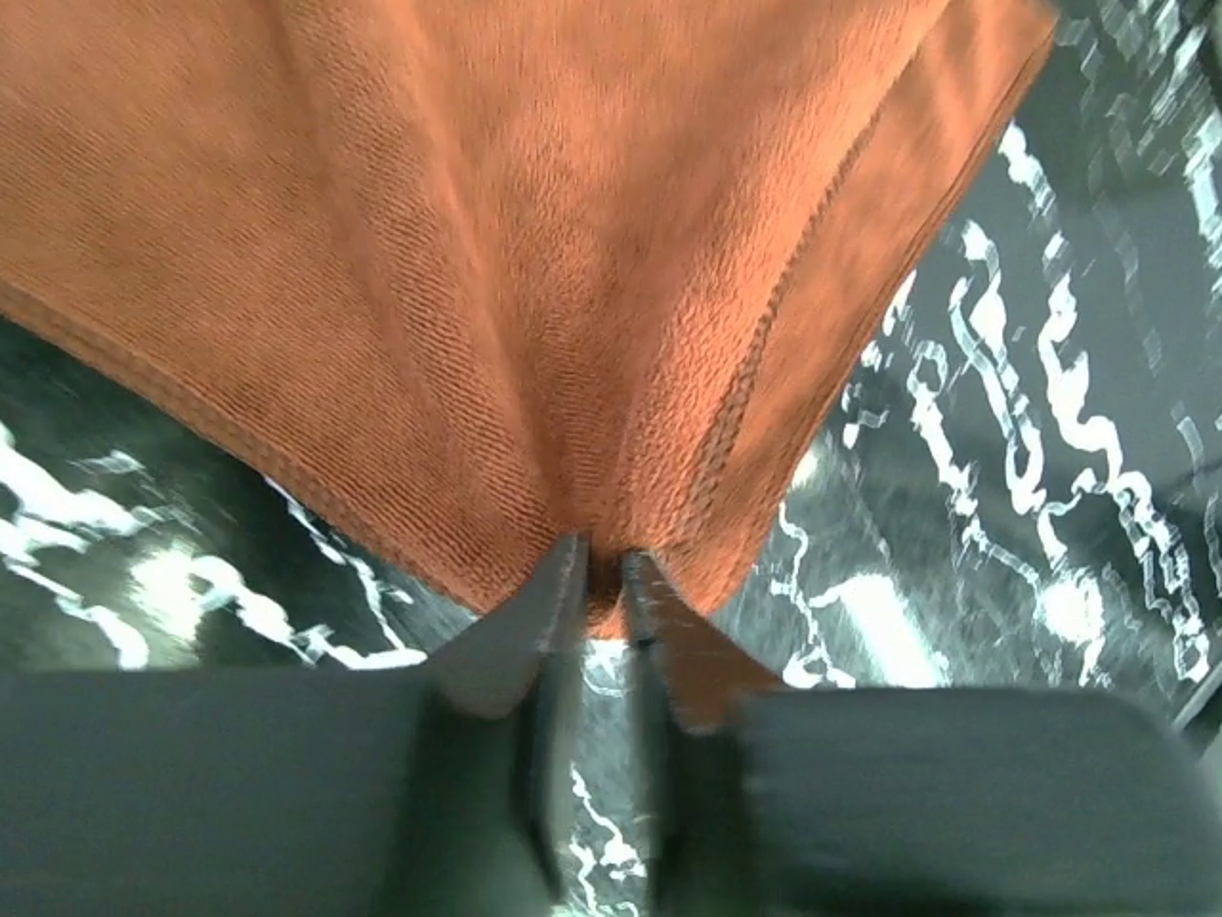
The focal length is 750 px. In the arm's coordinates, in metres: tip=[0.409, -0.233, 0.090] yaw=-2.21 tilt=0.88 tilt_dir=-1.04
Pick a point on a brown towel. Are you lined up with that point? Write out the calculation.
Brown towel: at (510, 276)
Spot straight below the gripper: (604, 562)
Error right in the image ≈ -0.009 m
Error up in the image ≈ 0.061 m
Image right, in the arm's axes = (cos(yaw), sin(yaw)) = (cos(-2.21), sin(-2.21)) = (-0.597, -0.803)
Image up, in the arm's axes = (-sin(yaw), cos(yaw)) = (0.803, -0.597)
Move = error right * image right + error up * image up = -0.009 * (-0.597, -0.803) + 0.061 * (0.803, -0.597) = (0.054, -0.029) m
Goal = tip + move = (0.409, -0.233) + (0.054, -0.029) = (0.463, -0.262) m
Length of the move = sqrt(0.054^2 + (-0.029)^2) = 0.061 m
Lined up (within 0.02 m)? 0.061 >= 0.02, so no
